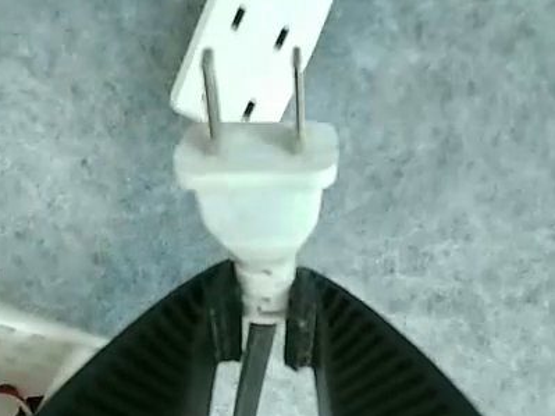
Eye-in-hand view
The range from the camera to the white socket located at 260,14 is 0.153 metres.
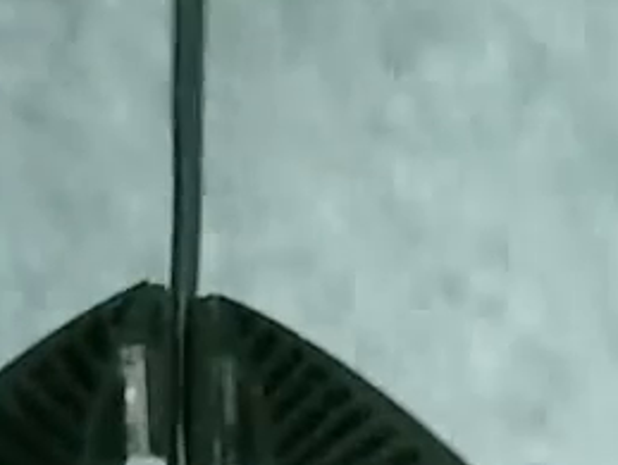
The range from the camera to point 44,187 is 0.204 metres.
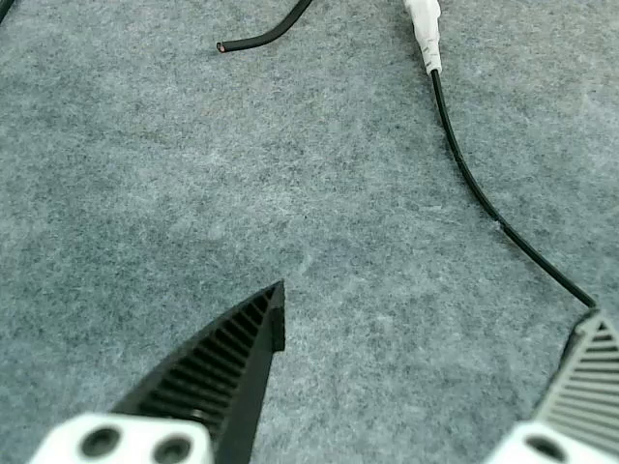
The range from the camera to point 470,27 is 0.229 metres.
